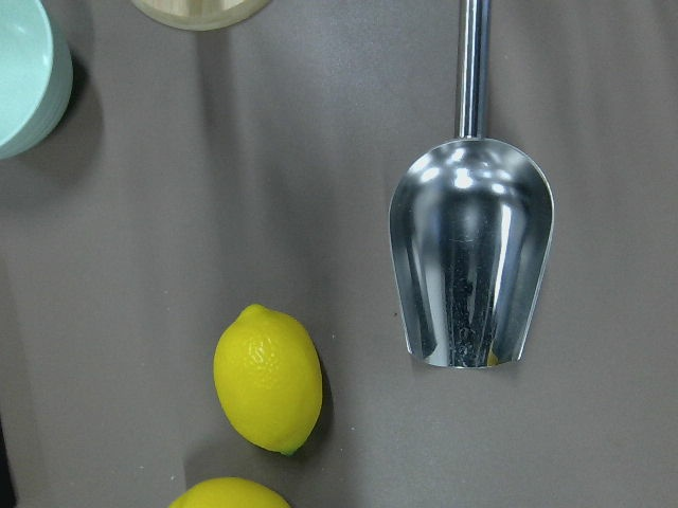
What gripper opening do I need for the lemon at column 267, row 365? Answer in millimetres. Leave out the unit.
69

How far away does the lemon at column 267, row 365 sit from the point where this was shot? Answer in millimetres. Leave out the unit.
283

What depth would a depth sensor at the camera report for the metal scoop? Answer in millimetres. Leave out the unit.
291

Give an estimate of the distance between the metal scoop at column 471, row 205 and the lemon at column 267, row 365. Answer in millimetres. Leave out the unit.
152

